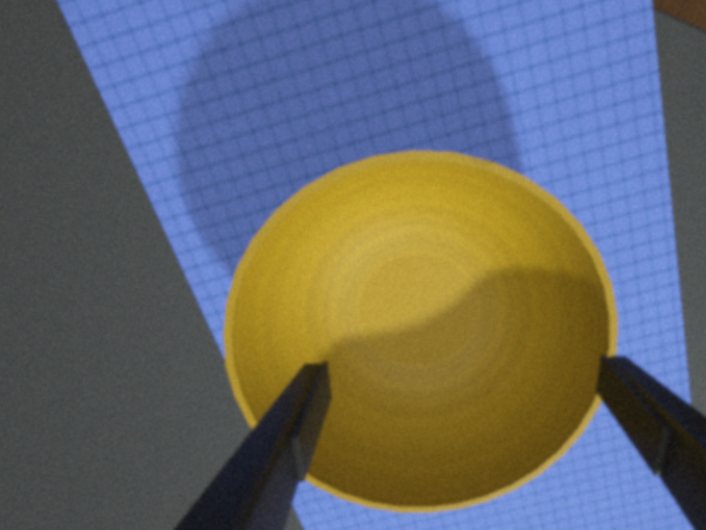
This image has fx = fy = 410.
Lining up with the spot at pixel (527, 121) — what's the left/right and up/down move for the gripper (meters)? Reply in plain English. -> In the wrist camera view, aligning the jaws with the spot at pixel (527, 121) takes a move of 0.04 meters right and 0.06 meters up.
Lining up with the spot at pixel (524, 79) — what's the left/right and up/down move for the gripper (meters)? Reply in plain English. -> In the wrist camera view, aligning the jaws with the spot at pixel (524, 79) takes a move of 0.03 meters right and 0.08 meters up.
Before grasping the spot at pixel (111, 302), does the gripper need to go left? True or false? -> True
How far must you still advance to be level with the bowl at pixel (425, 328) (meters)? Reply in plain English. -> Along where the gripper points, the separation between its tips and the bowl is 0.09 meters.
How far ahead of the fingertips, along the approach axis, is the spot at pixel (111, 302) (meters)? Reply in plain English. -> Along the gripper's pointing direction, the spot at pixel (111, 302) lies ahead of the fingertips by 0.09 meters.
